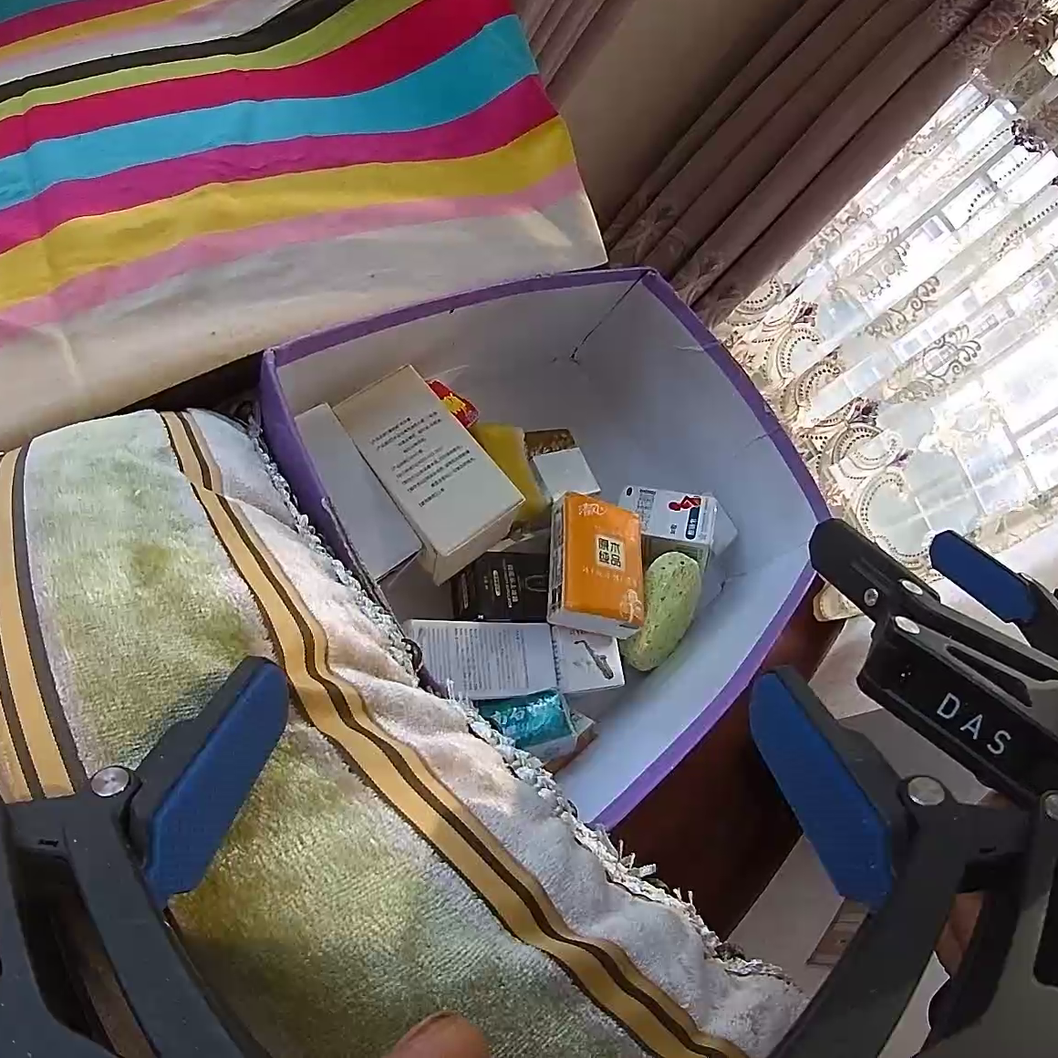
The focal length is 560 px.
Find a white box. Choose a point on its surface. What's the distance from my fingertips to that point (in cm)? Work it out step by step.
Where the fingertips would meet: pixel (516, 650), depth ≈ 13.1 cm
White box: pixel (428, 462), depth ≈ 26.3 cm
Ahead = object depth − fingertip depth = 26.3 − 13.1 = 13.2 cm
Right of the fingertips ≈ -4.2 cm
Down from the fingertips ≈ -5.4 cm
Distance = √(ahead² + right² + down²) = √(13.2² + (-4.2)² + (-5.4)²) = 14.9 cm
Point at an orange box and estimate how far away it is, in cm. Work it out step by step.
Location: (596, 574)
Opposite edges: (594, 632), (600, 497)
Span in pixels = √((600 − 594)² + (632 − 497)²) = 135 px
Real span ≈ 7.7 cm
Depth = focal length × real span / span in pixels = 560 × 7.7 / 135 = 31.9 cm
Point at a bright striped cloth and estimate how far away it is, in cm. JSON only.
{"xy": [104, 150], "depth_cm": 21.7}
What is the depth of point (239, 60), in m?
0.312
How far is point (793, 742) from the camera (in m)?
0.085
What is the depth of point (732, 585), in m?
0.417
